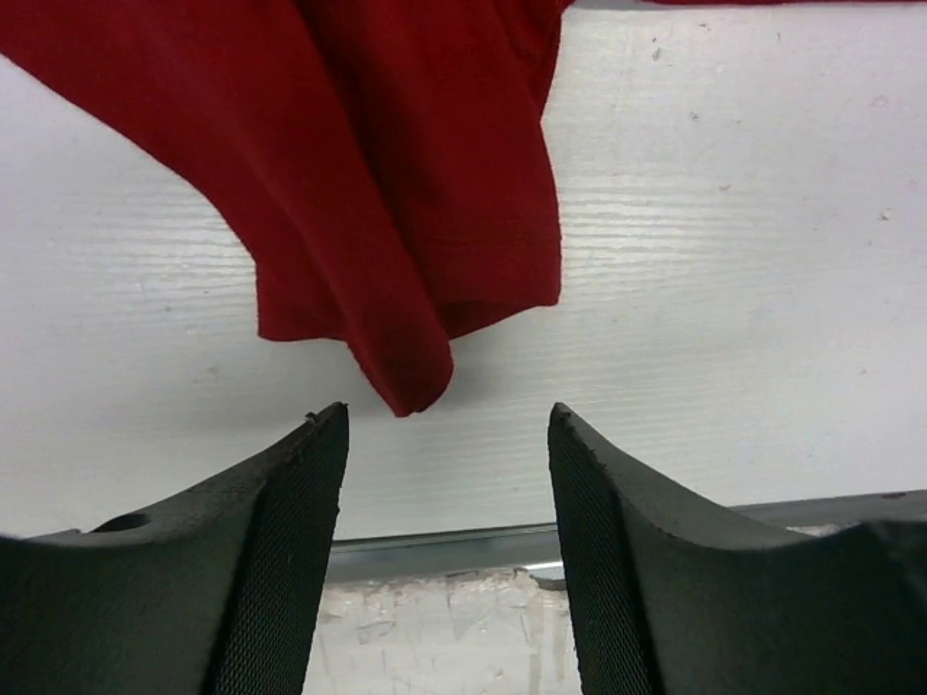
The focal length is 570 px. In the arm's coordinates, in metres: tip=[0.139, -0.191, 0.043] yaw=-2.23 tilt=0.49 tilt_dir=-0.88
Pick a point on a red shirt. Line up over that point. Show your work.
Red shirt: pixel (391, 145)
Where the gripper would land: (436, 413)
Gap right in the picture ≈ -0.011 m
Gap up in the picture ≈ 0.074 m
Picture right, in the arm's axes = (cos(yaw), sin(yaw)) = (cos(-2.23), sin(-2.23)) = (-0.612, -0.790)
Picture up, in the arm's axes = (-sin(yaw), cos(yaw)) = (0.790, -0.612)
Move = gap right × picture right + gap up × picture up = -0.011 × (-0.612, -0.790) + 0.074 × (0.790, -0.612) = (0.065, -0.037) m
Target = tip + move = (0.139, -0.191) + (0.065, -0.037) = (0.204, -0.228) m
Length of the move = √(0.065² + (-0.037)²) = 0.075 m
Lined up before moving (within 0.02 m)? 0.075 ≥ 0.02, so no
